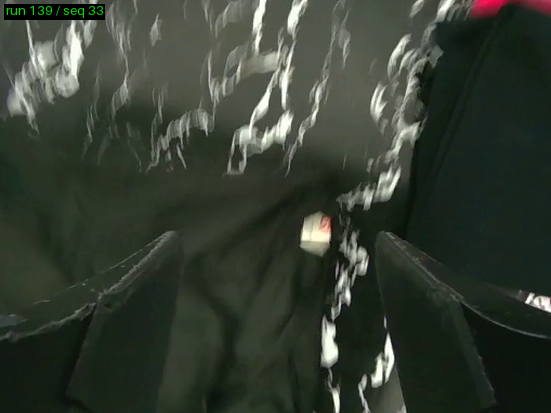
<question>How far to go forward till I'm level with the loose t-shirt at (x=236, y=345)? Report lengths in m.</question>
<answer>0.049 meters</answer>
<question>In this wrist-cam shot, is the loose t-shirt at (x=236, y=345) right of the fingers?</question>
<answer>no</answer>
